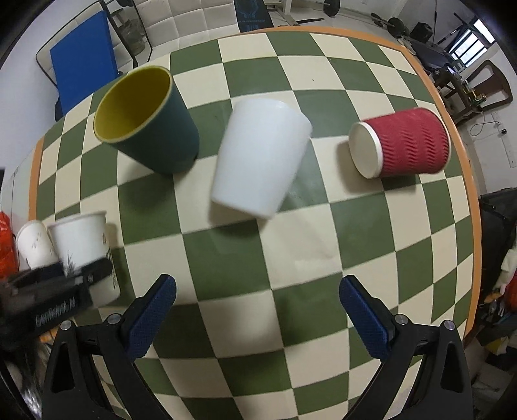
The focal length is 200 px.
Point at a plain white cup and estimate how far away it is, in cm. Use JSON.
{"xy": [258, 158], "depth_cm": 14.0}
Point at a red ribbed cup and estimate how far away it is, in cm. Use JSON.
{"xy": [401, 147], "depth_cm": 14.9}
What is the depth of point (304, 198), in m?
0.199
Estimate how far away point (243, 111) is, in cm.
14.2
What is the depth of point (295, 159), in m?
0.144
